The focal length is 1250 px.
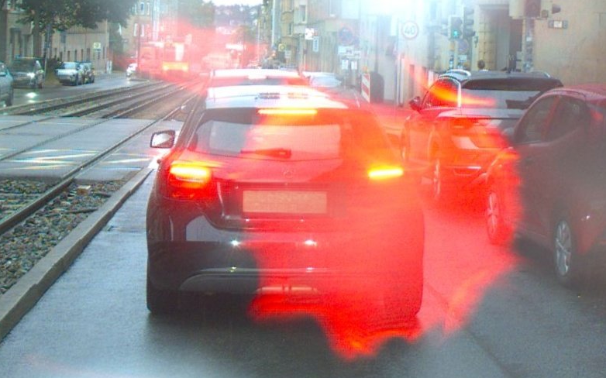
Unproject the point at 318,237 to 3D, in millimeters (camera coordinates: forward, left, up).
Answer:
(7585, -92, -275)

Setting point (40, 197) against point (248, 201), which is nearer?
point (248, 201)

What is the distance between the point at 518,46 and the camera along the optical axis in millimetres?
39175

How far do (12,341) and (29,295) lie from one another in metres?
0.97

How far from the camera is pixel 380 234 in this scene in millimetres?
7669

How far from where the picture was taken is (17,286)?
27.6 ft

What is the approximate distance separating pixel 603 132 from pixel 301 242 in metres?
2.88

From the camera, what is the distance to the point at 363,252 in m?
7.57

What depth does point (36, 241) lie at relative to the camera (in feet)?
36.6

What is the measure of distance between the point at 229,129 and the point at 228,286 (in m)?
0.90

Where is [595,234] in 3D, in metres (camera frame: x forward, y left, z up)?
(9.08, -2.10, -0.30)

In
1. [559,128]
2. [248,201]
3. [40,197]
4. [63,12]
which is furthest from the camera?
[63,12]

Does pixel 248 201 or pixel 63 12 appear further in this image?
pixel 63 12

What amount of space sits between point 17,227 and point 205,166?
535cm

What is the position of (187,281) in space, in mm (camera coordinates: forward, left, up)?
(7528, 691, -521)

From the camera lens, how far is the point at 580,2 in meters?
34.3

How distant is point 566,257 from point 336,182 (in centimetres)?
264

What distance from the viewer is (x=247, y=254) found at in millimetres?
7558

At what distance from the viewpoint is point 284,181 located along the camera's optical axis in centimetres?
757

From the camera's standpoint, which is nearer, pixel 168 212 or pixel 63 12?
pixel 168 212

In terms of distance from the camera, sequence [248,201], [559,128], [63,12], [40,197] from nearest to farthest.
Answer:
1. [248,201]
2. [559,128]
3. [40,197]
4. [63,12]

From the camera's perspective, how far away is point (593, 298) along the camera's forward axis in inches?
358

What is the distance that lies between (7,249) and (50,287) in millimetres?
2078
